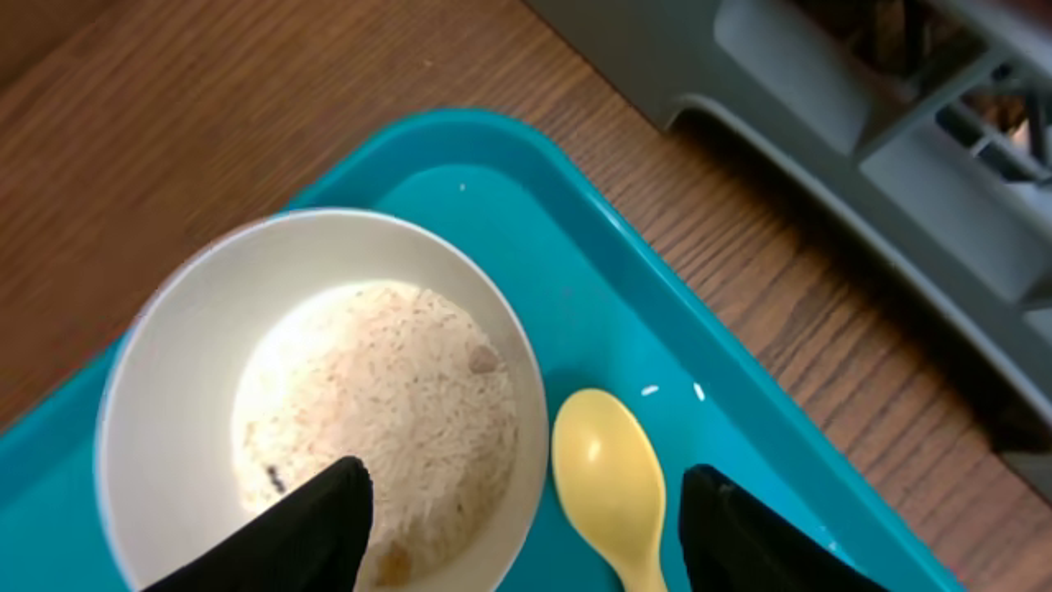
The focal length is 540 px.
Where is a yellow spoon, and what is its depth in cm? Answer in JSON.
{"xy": [609, 477], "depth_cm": 16.6}
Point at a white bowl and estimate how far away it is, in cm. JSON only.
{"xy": [329, 410], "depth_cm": 17.4}
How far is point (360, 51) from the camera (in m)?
0.211
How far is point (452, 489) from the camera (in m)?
0.163
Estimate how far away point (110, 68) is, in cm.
21.7
